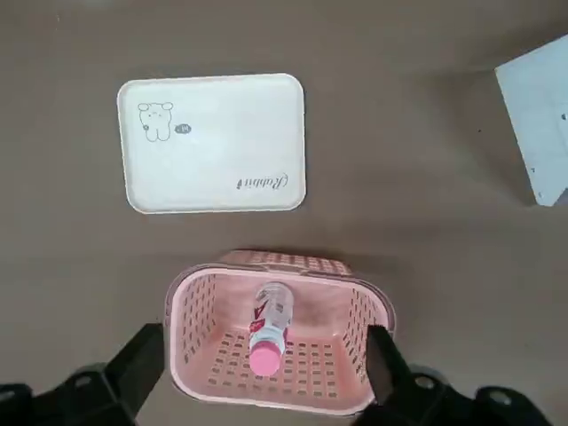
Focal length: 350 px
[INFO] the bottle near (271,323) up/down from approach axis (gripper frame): down: 129 mm
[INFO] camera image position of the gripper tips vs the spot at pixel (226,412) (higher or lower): higher
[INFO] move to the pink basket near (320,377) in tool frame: right: 57 mm, then down: 242 mm, then forward: 347 mm
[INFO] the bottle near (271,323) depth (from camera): 463 mm
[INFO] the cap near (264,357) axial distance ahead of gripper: 245 mm
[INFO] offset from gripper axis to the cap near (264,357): left: 21 mm, then down: 151 mm
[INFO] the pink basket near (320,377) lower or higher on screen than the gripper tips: lower
